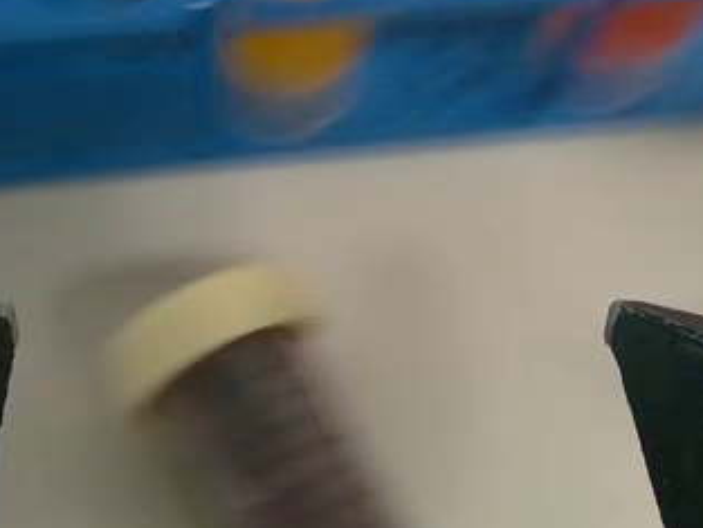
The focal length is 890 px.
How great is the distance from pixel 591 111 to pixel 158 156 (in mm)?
91

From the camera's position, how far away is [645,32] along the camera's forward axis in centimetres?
18.7

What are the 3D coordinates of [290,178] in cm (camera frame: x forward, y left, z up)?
(18.3, 1.2, 1.8)

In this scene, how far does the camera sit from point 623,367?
0.10 m

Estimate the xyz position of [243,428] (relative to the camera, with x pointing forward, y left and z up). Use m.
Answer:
(0.136, 0.016, -0.025)

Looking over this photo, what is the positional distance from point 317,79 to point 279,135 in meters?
0.01

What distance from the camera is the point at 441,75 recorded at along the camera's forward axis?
7.46 inches

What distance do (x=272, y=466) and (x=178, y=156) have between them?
0.236 feet

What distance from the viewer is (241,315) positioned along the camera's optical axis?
0.459 ft

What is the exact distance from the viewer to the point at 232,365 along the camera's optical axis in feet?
0.46

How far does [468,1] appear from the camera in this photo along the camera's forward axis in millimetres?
152

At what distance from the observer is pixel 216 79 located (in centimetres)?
17.8

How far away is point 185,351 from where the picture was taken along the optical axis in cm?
13.9
